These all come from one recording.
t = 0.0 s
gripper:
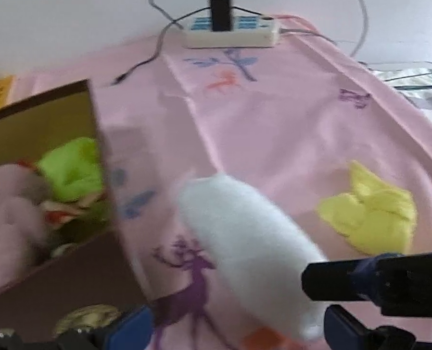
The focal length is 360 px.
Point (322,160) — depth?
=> roughly 37.7 cm
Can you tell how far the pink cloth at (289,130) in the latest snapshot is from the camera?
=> roughly 42.1 cm
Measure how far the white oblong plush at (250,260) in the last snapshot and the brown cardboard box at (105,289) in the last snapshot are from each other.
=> roughly 9.8 cm
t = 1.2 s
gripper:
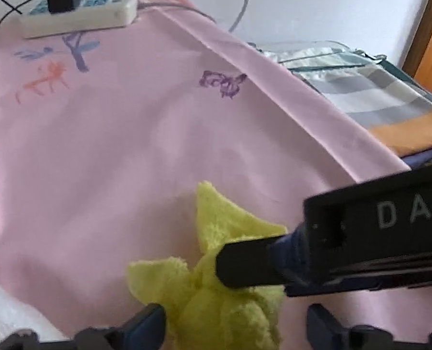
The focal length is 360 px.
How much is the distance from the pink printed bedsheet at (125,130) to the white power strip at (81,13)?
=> roughly 26.1 cm
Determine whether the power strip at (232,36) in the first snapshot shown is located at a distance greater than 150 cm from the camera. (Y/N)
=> N
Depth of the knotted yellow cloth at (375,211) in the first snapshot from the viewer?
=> roughly 27.6 cm
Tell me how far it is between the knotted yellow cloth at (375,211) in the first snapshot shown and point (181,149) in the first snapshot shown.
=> roughly 21.9 cm
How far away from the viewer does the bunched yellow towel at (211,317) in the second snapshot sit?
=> roughly 13.3 cm
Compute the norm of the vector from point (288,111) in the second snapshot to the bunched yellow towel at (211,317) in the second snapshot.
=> roughly 22.2 cm
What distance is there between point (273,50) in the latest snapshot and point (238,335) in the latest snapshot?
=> roughly 70.5 cm
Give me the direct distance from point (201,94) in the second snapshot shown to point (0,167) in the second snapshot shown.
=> roughly 18.5 cm
